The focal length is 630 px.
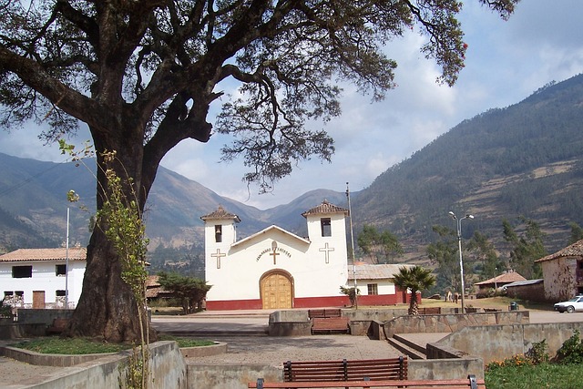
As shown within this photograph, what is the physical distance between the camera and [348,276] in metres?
44.8

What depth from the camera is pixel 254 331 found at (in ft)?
70.1

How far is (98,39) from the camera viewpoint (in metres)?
13.9

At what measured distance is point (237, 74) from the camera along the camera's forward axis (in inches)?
631

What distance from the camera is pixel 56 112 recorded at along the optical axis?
749 inches

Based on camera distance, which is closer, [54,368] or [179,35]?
[54,368]

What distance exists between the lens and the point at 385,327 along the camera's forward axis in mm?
18594

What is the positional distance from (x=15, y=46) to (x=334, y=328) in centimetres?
1267

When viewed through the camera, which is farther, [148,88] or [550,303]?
[550,303]

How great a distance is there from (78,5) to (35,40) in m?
1.40

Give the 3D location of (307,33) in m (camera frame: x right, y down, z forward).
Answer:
(0.42, -4.24, 16.55)

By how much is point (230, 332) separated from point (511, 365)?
1112 cm

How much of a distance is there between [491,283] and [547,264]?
75.9 ft

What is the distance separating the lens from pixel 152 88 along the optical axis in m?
13.7

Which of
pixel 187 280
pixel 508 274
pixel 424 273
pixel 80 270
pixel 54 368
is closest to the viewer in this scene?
pixel 54 368

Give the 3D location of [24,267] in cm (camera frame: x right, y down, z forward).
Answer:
(-2220, 605, 5228)

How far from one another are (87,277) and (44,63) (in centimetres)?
618

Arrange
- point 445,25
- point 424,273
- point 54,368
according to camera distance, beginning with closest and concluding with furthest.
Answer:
1. point 54,368
2. point 445,25
3. point 424,273

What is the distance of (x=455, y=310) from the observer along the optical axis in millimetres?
27516

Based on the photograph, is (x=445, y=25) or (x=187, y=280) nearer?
(x=445, y=25)

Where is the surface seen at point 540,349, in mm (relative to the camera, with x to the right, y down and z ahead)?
(4702, 2923, 11883)

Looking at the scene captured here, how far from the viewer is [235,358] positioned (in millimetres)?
12984

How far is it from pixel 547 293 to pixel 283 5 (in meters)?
33.5
